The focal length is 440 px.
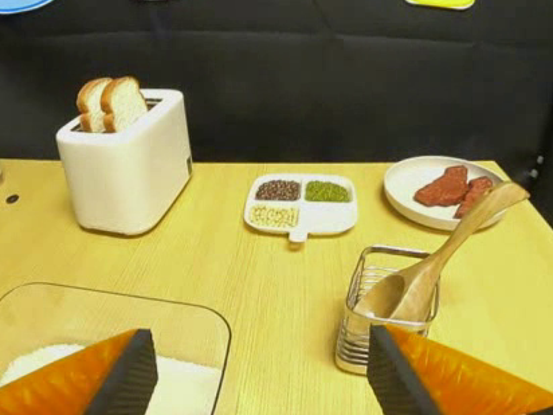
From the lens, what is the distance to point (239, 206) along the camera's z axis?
641mm

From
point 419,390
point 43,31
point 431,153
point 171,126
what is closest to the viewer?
point 419,390

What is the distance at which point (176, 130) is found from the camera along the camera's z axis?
2.081ft

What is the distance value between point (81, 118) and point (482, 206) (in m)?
0.487

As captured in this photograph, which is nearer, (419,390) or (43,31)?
(419,390)

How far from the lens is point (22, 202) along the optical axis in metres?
0.634

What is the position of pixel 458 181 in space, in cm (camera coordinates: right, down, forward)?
(28.7, -3.8, 63.9)

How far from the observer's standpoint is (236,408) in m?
0.330

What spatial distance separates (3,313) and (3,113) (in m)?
0.659

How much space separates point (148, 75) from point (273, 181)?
0.344 meters

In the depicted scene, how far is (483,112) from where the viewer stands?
0.864 m

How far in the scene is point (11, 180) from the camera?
2.295 feet

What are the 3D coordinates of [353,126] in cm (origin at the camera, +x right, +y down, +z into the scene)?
(15.9, -18.3, 85.6)

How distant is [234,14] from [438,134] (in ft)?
1.697

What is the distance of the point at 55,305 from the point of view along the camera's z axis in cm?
35.5

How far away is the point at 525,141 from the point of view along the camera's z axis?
3.020 ft

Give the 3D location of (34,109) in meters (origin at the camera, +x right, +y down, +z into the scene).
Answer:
(-0.508, -0.216, 0.777)

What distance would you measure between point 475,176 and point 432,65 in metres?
0.301

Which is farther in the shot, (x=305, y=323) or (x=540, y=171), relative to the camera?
(x=540, y=171)

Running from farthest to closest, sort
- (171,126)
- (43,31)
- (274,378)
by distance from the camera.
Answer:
(43,31) → (171,126) → (274,378)

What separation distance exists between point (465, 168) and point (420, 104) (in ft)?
0.786

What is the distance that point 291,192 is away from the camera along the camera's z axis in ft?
2.134

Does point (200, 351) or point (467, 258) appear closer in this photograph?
point (200, 351)
